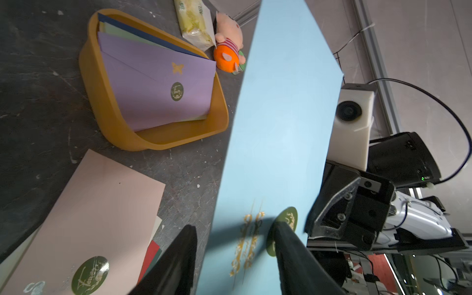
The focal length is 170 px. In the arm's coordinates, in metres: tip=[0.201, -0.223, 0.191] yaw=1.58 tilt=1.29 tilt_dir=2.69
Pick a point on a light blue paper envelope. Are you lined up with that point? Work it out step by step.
Light blue paper envelope: pixel (284, 117)
Going straight down, the gripper lands at: (93, 243)
Error right in the picture: about -0.025 m (measured in the arm's xy plane; from this camera angle, the point appears right of the landing spot)
Error up in the picture: about 0.045 m
Picture right, in the arm's axes = (cos(yaw), sin(yaw)) = (cos(1.58), sin(1.58)) = (-0.009, 1.000)
Picture up, in the arm's axes = (-sin(yaw), cos(yaw)) = (-1.000, -0.009)
Move = error right * picture right + error up * picture up = -0.025 * (-0.009, 1.000) + 0.045 * (-1.000, -0.009) = (-0.045, -0.025) m
New position = tip + move = (0.201, -0.223) + (-0.045, -0.025) = (0.156, -0.248) m
Length of the move = sqrt((-0.045)^2 + (-0.025)^2) = 0.051 m
Lined up (within 0.02 m)? 0.051 >= 0.02, so no
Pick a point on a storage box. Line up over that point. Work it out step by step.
Storage box: pixel (128, 138)
Going straight down, the gripper lands at: (93, 243)
Error right in the picture: about -0.023 m (measured in the arm's xy plane; from this camera angle, the point appears right of the landing spot)
Error up in the picture: about 0.095 m
Picture right, in the arm's axes = (cos(yaw), sin(yaw)) = (cos(1.58), sin(1.58)) = (-0.009, 1.000)
Picture up, in the arm's axes = (-sin(yaw), cos(yaw)) = (-1.000, -0.009)
Move = error right * picture right + error up * picture up = -0.023 * (-0.009, 1.000) + 0.095 * (-1.000, -0.009) = (-0.095, -0.024) m
New position = tip + move = (0.201, -0.223) + (-0.095, -0.024) = (0.106, -0.247) m
Length of the move = sqrt((-0.095)^2 + (-0.024)^2) = 0.098 m
Lined up before moving (within 0.02 m)? 0.098 >= 0.02, so no
